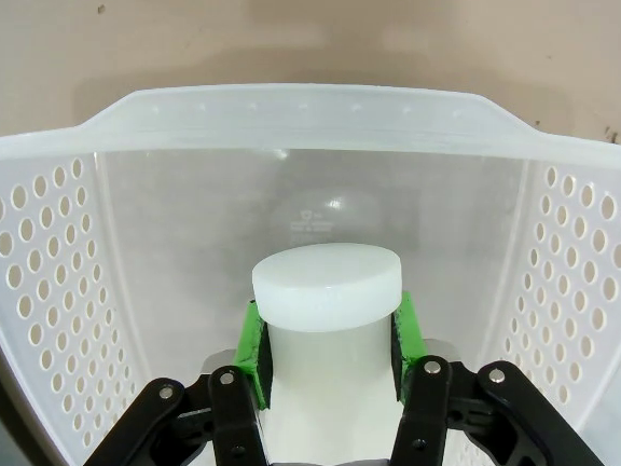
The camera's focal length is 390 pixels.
[INFO] camera-to-flask at pixel (327, 277) distance (centimetres): 12.6
[INFO] straight-line distance the flask at pixel (327, 277) to the spot at pixel (64, 413) (centimetres): 12.4
[INFO] point-to-point distance the spot at pixel (204, 104)–the spot at pixel (301, 367) (centimetres): 9.0
